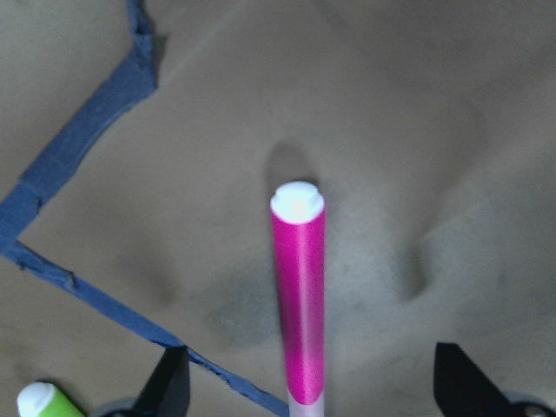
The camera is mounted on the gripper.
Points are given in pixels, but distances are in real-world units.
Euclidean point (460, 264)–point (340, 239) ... 1.7 inches.
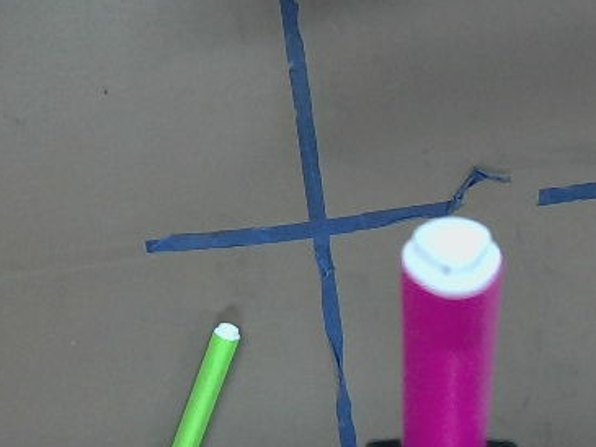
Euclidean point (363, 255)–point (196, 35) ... 6.3 inches.
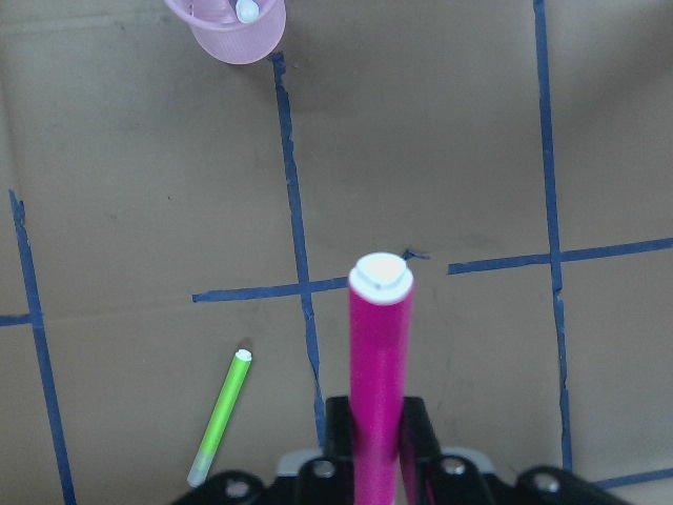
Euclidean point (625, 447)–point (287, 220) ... 15.9 inches.
